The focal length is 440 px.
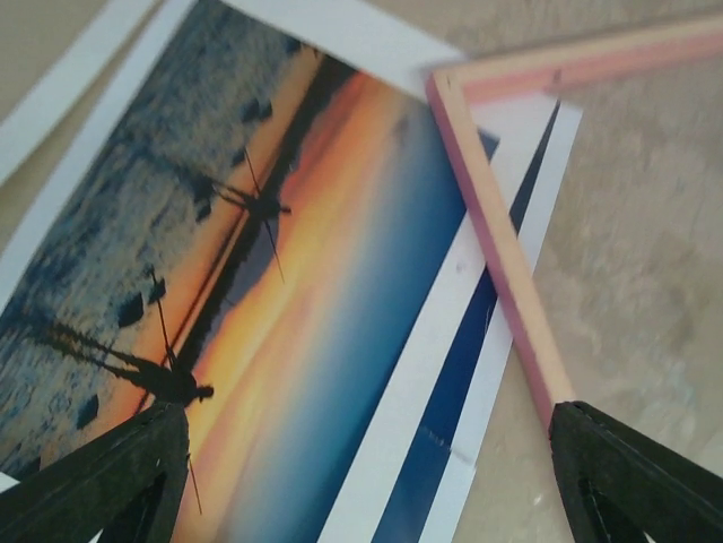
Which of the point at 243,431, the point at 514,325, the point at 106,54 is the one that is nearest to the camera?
the point at 243,431

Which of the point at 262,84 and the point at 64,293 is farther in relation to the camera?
the point at 262,84

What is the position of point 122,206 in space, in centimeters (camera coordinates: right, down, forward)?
(-14.7, -4.0, 26.7)

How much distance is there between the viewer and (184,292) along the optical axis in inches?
10.23

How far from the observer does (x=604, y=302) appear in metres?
0.282

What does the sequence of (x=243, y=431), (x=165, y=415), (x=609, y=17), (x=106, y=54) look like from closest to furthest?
(x=165, y=415), (x=243, y=431), (x=106, y=54), (x=609, y=17)

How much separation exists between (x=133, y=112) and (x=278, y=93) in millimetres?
93

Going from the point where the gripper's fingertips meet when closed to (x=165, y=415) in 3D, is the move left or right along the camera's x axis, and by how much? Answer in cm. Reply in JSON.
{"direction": "left", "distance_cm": 4.0}

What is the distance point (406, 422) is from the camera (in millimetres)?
252

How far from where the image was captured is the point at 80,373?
0.801 feet

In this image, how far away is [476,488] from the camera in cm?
24.9

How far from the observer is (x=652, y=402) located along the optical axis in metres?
0.270

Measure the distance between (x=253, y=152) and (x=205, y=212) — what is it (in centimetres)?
5.0

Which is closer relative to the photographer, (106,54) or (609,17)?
(106,54)

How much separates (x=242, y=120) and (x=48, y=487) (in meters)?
0.263

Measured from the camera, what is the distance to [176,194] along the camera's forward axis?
27.3cm

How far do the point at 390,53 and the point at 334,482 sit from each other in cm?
28.0

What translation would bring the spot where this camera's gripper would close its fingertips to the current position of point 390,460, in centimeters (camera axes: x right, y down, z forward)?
(1.4, 7.2, 15.2)

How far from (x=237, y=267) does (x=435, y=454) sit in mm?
158

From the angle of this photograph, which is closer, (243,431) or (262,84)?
(243,431)

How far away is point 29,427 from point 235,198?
0.168 metres

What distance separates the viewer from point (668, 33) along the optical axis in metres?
0.317

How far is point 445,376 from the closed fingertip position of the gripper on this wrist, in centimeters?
17.5

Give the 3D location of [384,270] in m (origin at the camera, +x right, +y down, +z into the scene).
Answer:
(0.013, -0.001, 0.273)

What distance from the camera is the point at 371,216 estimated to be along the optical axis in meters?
0.280

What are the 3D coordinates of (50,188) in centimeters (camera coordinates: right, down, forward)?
(-19.0, -5.1, 26.6)

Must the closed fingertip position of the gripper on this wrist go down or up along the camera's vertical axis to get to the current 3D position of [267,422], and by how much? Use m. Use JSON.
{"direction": "down", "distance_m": 0.050}
